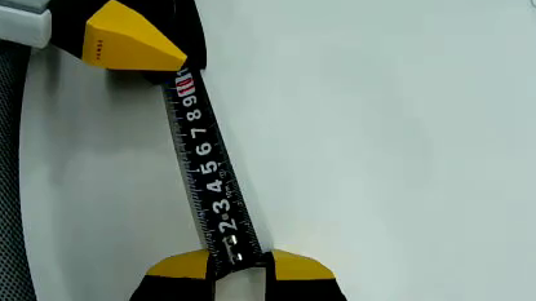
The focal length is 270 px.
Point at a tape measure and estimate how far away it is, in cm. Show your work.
Location: (216, 199)
Edges: (184, 179), (230, 163)
Span in the image = sqrt((230 - 184)^2 + (179 - 163)^2) = 49 px
Real span ≈ 2.2 cm
Depth = focal length * real span / span in the image = 270 * 2.2 / 49 = 12.1 cm
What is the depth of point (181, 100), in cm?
13.3
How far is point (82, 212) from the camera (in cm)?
13.6
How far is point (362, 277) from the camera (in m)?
0.116
